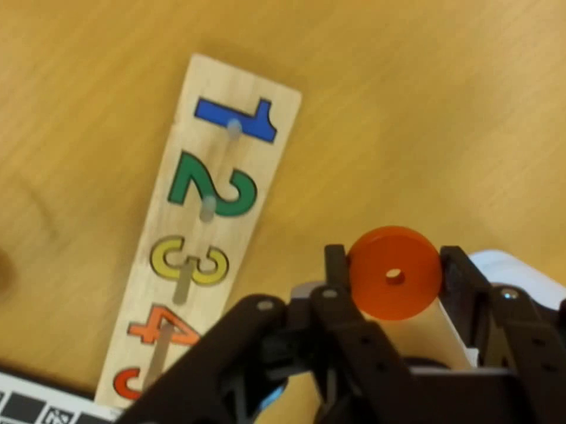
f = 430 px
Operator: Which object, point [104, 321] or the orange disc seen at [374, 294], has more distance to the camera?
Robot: point [104, 321]
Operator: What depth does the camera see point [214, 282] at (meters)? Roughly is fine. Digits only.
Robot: 0.24
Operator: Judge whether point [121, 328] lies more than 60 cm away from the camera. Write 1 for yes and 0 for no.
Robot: 0
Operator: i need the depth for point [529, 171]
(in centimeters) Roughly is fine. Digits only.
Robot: 25
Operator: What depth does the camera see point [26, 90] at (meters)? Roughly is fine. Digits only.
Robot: 0.21
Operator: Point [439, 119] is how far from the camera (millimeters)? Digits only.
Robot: 229
